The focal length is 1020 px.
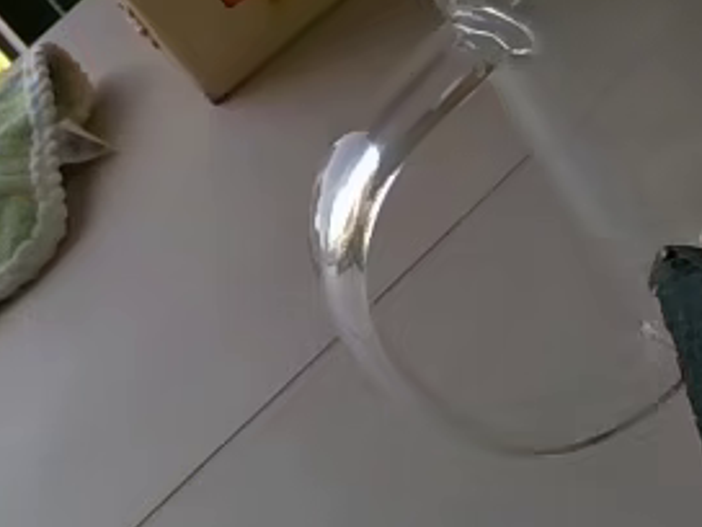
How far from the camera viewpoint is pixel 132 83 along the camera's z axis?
43.2cm

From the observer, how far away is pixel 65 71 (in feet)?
1.30

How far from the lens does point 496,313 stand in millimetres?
216

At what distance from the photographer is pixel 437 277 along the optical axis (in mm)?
235

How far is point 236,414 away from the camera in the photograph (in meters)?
0.24

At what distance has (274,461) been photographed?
0.23m

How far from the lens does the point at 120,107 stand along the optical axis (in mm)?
422

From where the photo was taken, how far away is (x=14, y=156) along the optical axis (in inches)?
14.62
